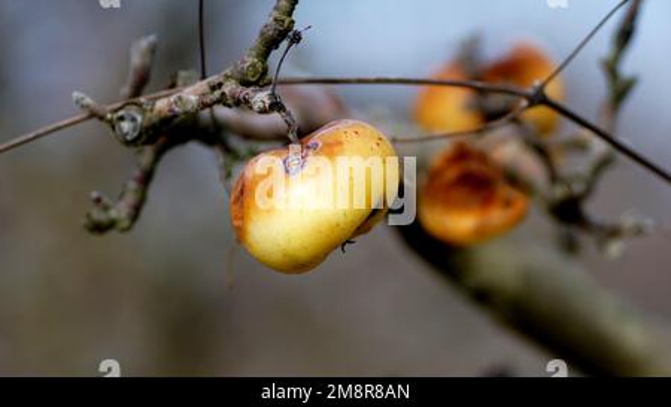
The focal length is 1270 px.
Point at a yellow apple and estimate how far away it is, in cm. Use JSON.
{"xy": [313, 194], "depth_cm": 46.2}
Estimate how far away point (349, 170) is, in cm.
46.4
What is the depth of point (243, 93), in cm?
46.1
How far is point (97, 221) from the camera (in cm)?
59.9
